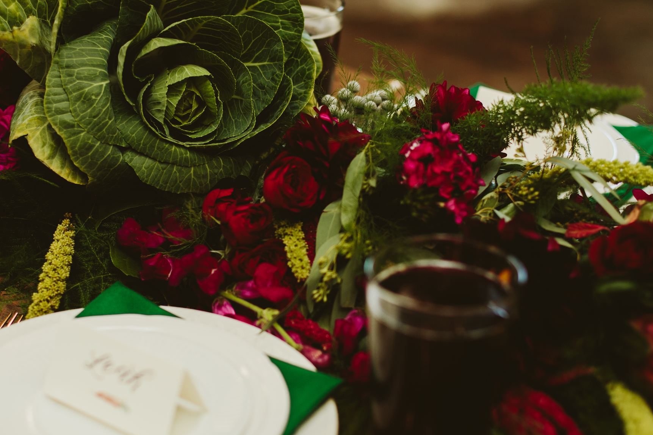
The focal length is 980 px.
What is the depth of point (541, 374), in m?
0.624
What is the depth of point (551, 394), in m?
0.634
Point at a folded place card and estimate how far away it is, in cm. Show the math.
Location: (119, 385)
Endpoints: (53, 357), (199, 412)
Apparent size = √((199 − 53)² + (412 − 357)²) = 156 px
Actual size ≈ 8.9 cm
Distance = focal length × actual size ÷ apparent size = 980 × 8.9 ÷ 156 = 55.9 cm
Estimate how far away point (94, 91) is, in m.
0.742
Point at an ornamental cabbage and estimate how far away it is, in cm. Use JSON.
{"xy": [153, 63], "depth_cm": 77.7}
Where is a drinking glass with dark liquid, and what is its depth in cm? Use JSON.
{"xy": [436, 359], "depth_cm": 54.0}
